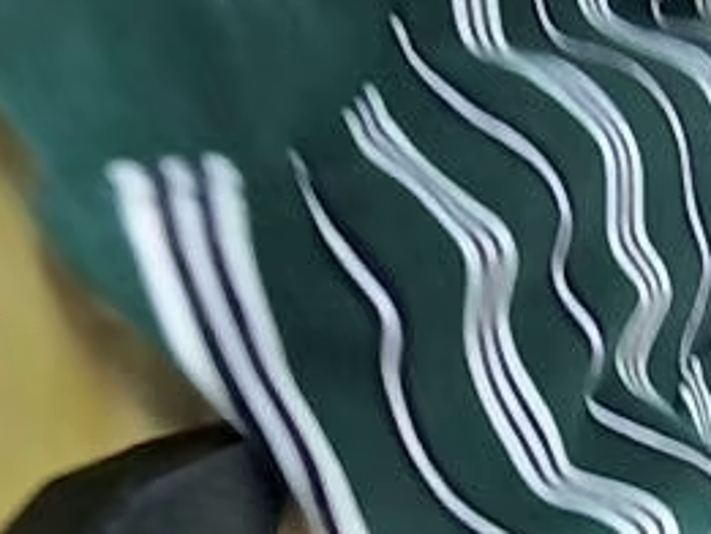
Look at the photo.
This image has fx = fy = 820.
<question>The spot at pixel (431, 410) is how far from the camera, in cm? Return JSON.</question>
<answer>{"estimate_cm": 11.7}</answer>
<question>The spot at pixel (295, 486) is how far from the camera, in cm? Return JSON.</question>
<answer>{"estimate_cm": 10.0}</answer>
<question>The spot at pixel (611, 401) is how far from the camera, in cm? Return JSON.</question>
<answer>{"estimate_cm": 14.3}</answer>
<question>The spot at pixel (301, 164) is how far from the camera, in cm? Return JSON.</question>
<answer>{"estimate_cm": 11.4}</answer>
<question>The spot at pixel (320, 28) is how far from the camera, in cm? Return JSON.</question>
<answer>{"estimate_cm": 12.4}</answer>
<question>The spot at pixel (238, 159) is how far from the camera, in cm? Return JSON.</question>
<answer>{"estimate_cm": 10.6}</answer>
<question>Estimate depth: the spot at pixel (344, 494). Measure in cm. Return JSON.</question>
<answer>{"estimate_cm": 10.4}</answer>
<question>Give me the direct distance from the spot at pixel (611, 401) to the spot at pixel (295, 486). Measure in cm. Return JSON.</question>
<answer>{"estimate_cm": 6.9}</answer>
